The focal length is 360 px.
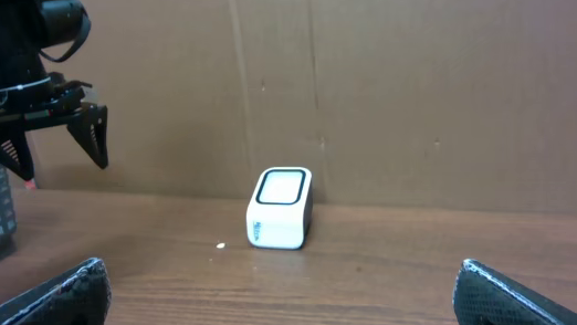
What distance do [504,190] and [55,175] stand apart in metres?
1.010

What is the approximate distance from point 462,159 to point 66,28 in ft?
1.951

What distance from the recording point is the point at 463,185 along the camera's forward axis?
0.598 metres

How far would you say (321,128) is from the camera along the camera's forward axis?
645 mm

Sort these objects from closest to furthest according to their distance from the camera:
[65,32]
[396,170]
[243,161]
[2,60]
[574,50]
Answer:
[2,60]
[65,32]
[574,50]
[396,170]
[243,161]

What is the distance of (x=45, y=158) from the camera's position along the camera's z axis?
908 mm

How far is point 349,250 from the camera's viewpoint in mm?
531

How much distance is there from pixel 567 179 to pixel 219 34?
61.5 centimetres

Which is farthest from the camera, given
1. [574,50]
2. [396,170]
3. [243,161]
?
[243,161]

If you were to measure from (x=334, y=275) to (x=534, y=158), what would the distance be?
359mm

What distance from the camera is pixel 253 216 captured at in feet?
1.801

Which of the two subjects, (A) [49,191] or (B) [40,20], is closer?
(B) [40,20]

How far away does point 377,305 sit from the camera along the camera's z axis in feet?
1.380

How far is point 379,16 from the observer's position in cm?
55.5

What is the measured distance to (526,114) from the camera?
1.757ft

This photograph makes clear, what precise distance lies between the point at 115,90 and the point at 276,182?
1.450ft

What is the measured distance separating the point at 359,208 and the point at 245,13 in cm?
40.2

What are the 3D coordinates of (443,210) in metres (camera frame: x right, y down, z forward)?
(0.263, 0.081, 0.617)

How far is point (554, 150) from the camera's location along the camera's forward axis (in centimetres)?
54.0

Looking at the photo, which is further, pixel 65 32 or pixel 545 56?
pixel 545 56

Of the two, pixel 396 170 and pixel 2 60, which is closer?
pixel 2 60

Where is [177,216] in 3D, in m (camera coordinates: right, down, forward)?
(-0.217, 0.104, 0.699)

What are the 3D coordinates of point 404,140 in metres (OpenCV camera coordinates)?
(0.194, -0.037, 0.606)
